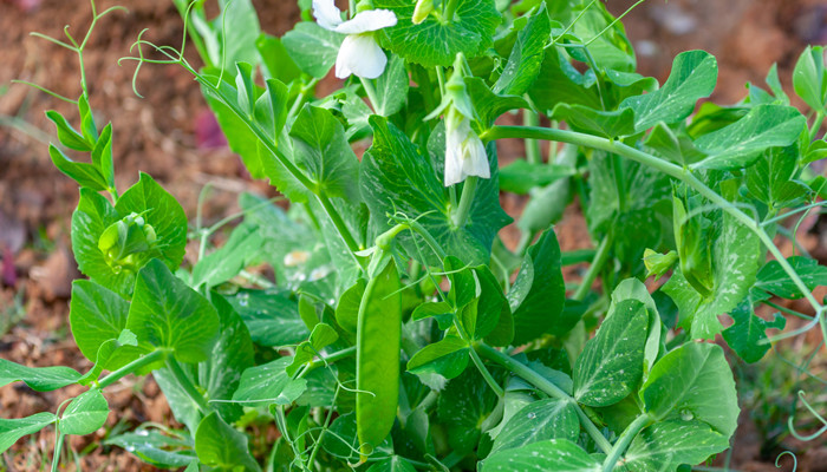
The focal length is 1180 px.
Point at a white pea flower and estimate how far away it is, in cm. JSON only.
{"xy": [463, 150], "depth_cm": 41.1}
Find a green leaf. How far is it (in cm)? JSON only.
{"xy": [723, 274], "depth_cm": 45.7}
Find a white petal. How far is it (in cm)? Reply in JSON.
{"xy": [455, 150], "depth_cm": 41.0}
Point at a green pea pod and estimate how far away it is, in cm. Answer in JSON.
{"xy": [377, 359], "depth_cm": 44.9}
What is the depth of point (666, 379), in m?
0.433
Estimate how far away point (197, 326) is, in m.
0.479
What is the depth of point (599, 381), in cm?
45.5
